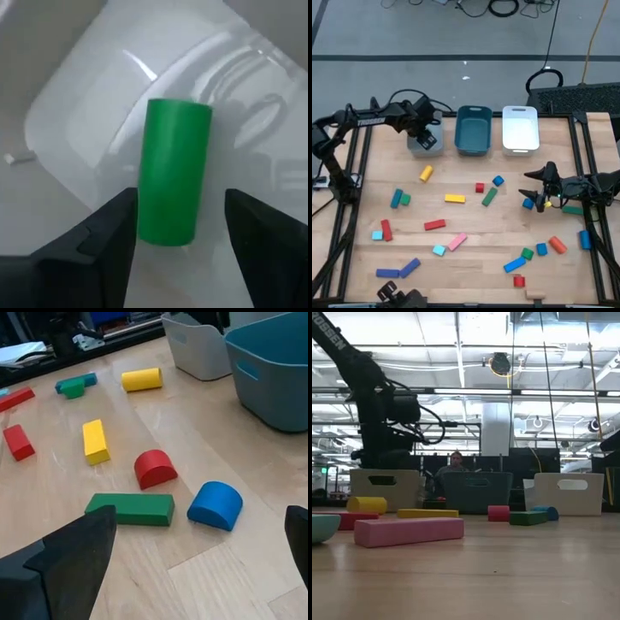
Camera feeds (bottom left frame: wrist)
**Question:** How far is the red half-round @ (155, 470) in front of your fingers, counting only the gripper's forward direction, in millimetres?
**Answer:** approx. 142 millimetres

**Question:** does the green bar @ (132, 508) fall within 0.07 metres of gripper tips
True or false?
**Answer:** false

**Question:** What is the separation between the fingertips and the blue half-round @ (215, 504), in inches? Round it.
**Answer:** approx. 4 inches

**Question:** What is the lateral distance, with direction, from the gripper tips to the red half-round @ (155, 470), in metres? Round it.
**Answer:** left 0.03 metres

